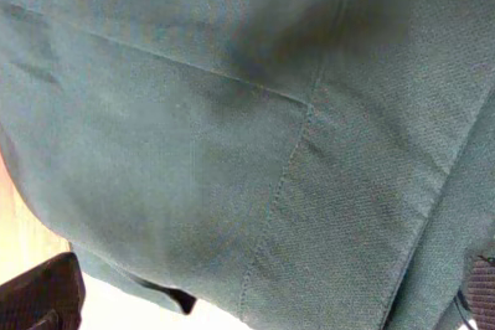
Question for the scene: gripper goes 70 millimeters ahead in its facing direction — is the fabric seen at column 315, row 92 still beyond it? Answer yes or no.
Answer: No
How far do the fingertips need to slide left or right to match up with the fabric? Reply in plain English.
Answer: About 8 millimeters to the right, I think.
Should the gripper go up or down in the onboard camera view so it's aimed squarely at the fabric? Reply in plain English.
Answer: Up, in the image.
